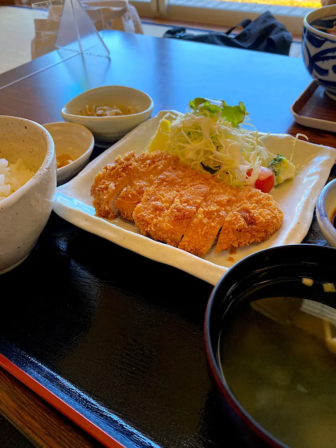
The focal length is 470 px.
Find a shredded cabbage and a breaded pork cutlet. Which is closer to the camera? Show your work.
Shredded cabbage: at (215, 141), depth ≈ 50.4 cm
Breaded pork cutlet: at (171, 203), depth ≈ 45.0 cm
Depths: 45.0 < 50.4
Closer to the camera: breaded pork cutlet
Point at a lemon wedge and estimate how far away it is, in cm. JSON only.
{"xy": [160, 137], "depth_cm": 53.3}
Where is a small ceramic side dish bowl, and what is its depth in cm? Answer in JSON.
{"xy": [110, 100], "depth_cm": 61.5}
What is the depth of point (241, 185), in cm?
47.9
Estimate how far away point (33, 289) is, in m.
0.402
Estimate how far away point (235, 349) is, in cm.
31.4
